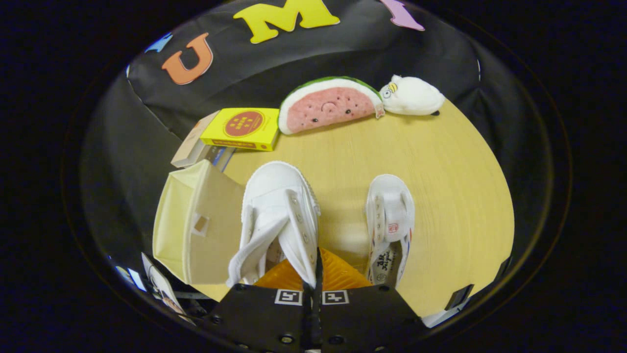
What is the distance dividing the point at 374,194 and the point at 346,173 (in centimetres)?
11.4

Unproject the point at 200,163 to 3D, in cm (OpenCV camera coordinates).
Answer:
(-21.8, -3.4, 23.0)

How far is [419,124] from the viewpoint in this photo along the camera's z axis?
368 mm

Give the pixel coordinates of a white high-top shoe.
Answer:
[279,215]

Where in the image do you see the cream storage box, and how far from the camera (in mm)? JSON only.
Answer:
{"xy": [193, 230], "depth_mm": 165}

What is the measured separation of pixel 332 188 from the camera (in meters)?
0.334

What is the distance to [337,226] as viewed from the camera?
28.7 cm

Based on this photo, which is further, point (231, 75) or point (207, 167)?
point (231, 75)

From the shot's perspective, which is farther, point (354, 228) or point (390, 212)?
point (354, 228)

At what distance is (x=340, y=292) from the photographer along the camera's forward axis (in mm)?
62

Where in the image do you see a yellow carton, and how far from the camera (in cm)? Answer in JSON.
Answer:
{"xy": [243, 128], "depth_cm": 43.1}

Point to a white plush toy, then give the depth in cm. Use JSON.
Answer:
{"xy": [411, 95], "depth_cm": 30.4}

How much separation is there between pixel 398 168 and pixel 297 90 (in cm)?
33.8

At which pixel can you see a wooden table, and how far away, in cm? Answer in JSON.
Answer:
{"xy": [441, 162], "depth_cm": 29.4}

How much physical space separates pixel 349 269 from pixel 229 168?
0.485 metres

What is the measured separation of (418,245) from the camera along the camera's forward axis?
223mm

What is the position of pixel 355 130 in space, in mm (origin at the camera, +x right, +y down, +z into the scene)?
(102, -155, 410)

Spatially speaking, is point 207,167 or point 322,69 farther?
point 322,69

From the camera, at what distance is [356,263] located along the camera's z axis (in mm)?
239

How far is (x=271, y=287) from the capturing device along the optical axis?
7.3 centimetres

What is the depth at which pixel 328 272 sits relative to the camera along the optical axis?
9.6cm

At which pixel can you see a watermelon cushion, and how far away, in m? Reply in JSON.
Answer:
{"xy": [328, 105], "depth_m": 0.358}

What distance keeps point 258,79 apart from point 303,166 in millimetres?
534
